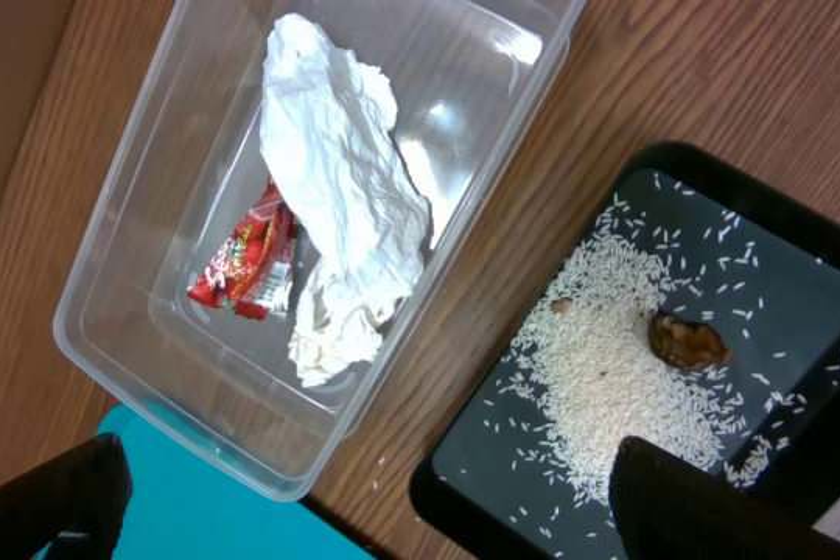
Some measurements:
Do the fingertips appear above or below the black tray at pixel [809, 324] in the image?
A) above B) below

B

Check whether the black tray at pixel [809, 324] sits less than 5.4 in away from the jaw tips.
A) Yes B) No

B

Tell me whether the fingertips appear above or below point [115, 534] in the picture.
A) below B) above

B

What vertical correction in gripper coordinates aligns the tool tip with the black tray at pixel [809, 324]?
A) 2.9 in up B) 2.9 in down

B

